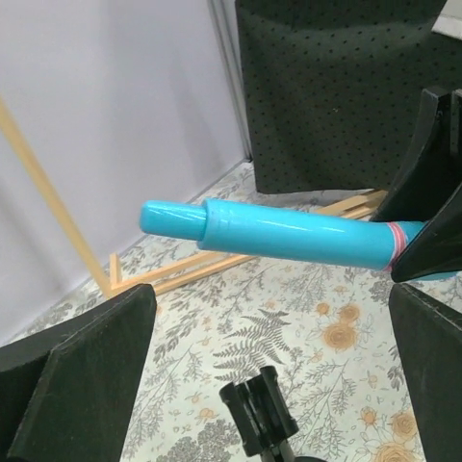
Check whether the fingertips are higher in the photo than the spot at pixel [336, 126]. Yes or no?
No.

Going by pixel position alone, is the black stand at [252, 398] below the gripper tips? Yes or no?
Yes.

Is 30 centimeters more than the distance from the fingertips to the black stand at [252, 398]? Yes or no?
Yes.

